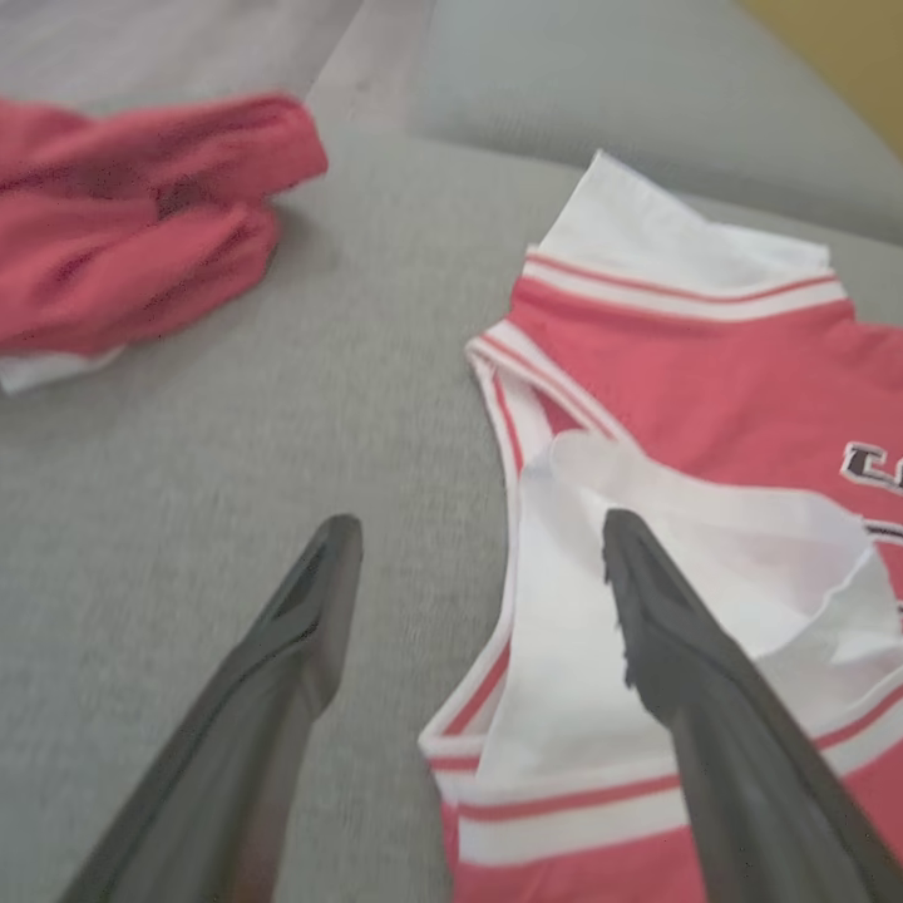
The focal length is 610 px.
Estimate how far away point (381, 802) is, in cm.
15.3
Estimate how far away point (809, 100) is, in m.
0.707
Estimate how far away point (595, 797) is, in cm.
14.9
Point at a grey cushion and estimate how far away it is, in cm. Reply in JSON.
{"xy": [655, 79], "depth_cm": 60.8}
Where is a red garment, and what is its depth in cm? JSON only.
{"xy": [30, 230], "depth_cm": 18.1}
